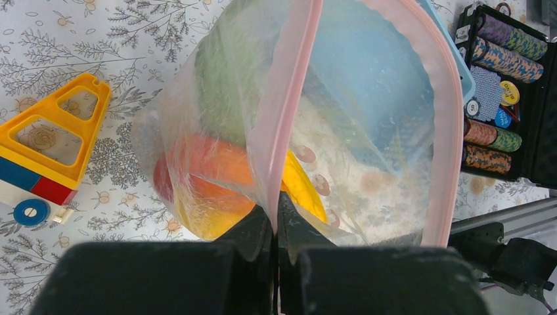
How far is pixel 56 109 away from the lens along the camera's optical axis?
1.029 ft

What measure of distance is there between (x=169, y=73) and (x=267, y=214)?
1.078ft

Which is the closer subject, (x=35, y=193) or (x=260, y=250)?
(x=260, y=250)

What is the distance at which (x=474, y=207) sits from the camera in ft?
1.885

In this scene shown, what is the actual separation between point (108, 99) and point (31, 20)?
0.116 metres

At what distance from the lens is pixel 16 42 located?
318mm

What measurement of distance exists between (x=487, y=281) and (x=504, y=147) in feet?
0.893

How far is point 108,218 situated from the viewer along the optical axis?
1.182ft

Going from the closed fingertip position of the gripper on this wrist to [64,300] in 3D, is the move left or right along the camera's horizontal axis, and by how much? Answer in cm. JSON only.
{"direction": "left", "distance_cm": 2.1}

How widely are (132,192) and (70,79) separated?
155 mm

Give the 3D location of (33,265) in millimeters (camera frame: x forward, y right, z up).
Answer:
(337, -298, -127)

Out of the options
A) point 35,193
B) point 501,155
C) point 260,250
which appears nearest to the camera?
point 260,250

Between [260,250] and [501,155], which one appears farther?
[501,155]

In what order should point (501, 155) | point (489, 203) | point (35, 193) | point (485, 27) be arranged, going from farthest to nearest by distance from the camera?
point (489, 203) → point (501, 155) → point (485, 27) → point (35, 193)

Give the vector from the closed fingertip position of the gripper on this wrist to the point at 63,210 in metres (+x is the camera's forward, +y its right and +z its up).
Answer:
(0.165, -0.241, -0.038)

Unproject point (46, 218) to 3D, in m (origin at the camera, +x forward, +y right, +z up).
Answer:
(0.292, -0.244, -0.060)

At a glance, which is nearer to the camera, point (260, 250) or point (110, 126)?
point (260, 250)

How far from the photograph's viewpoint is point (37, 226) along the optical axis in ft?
1.104

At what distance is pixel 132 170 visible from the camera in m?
0.366

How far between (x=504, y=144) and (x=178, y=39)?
0.594m

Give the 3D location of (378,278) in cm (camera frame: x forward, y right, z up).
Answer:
(3.2, 1.1, -1.3)

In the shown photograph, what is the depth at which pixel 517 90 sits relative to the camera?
553mm

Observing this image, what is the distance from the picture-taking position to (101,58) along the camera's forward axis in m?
0.346

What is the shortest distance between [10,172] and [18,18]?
0.581 ft

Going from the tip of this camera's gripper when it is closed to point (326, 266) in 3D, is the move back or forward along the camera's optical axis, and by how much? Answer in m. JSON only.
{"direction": "back", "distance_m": 0.117}

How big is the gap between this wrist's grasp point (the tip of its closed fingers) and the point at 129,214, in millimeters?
298

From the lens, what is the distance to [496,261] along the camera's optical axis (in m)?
0.479
